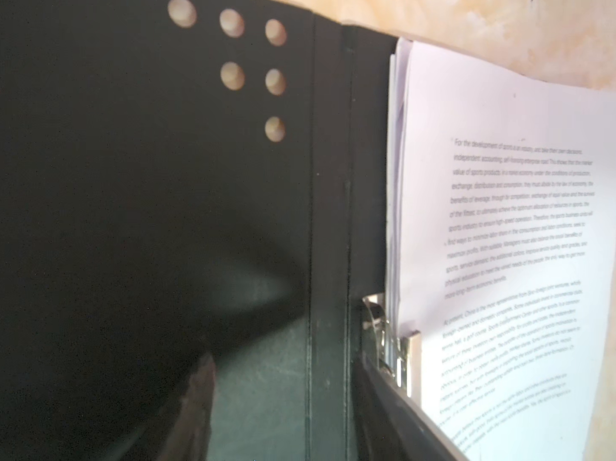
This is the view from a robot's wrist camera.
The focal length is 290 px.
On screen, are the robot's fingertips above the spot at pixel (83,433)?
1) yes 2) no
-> 1) yes
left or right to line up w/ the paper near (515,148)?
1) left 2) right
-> 2) right
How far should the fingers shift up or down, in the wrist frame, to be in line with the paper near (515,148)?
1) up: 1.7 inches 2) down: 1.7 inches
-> 1) up: 1.7 inches
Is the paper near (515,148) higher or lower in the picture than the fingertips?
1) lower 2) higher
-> 2) higher
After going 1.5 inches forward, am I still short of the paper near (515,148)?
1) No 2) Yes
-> 2) Yes
